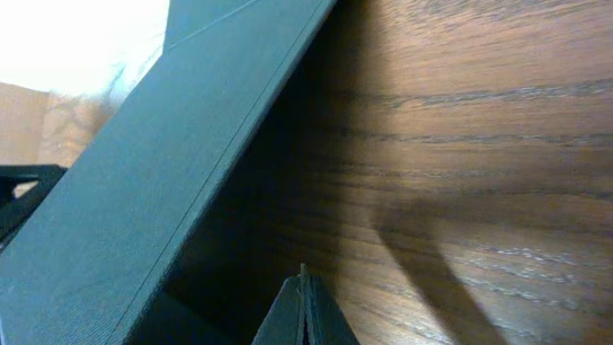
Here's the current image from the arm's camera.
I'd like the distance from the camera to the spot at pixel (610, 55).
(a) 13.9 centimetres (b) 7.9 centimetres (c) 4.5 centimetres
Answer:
b
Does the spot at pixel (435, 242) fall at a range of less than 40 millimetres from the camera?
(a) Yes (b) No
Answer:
b
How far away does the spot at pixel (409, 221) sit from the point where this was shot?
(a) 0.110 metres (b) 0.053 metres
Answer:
a
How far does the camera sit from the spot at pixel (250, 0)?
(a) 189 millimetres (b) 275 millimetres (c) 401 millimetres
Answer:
a
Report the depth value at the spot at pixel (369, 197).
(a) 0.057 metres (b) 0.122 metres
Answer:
b
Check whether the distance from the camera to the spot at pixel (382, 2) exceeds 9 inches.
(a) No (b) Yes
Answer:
a
